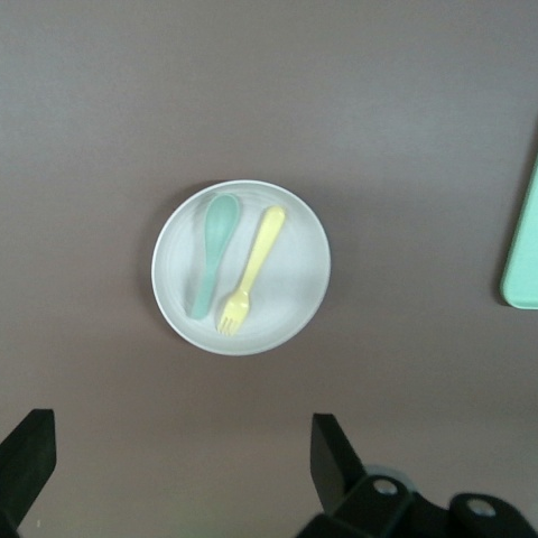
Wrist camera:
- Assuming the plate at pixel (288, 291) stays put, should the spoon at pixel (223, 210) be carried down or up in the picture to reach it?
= down
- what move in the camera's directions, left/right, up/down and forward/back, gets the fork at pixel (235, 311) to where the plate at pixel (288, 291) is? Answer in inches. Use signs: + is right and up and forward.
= [2.5, 0.8, 0.5]
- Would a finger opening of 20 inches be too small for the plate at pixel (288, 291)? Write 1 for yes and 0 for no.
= 0
